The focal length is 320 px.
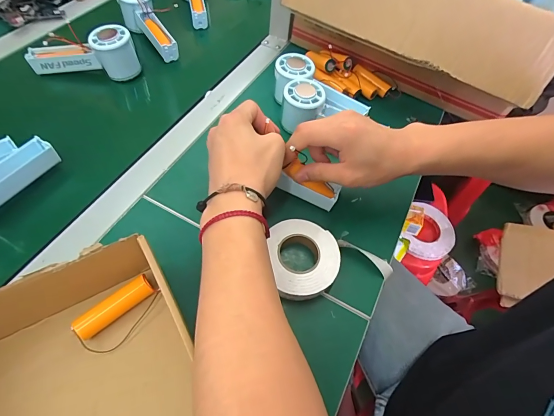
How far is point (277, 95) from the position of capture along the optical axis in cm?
49.3

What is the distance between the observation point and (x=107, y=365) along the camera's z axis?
0.290 meters

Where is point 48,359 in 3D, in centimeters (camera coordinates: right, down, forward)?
(-20.8, 13.8, 29.2)

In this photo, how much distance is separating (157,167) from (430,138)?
0.339m

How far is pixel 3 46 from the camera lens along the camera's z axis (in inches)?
20.51

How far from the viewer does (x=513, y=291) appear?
65.7 cm

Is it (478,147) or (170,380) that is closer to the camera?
(170,380)

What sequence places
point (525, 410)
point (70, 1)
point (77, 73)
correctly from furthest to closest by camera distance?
1. point (70, 1)
2. point (77, 73)
3. point (525, 410)

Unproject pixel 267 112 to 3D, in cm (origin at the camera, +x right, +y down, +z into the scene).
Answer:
(-1.4, -14.7, 49.2)

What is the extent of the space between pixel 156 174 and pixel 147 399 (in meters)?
0.263

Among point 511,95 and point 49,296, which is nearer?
point 49,296

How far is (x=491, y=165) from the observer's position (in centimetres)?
34.4

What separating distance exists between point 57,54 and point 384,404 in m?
0.701

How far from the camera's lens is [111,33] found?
467 millimetres

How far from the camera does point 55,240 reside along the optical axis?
34.8 centimetres

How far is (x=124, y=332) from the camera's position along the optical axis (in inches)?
11.97

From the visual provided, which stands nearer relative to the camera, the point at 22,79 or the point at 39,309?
the point at 39,309

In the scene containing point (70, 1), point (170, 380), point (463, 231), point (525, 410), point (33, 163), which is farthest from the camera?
point (463, 231)

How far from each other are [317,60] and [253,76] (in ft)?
0.357

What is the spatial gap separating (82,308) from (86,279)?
0.028 metres

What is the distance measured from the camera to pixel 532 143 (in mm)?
334

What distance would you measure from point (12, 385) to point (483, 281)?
1.358 m

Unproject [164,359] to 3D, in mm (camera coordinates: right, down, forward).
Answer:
(-105, 141, 299)
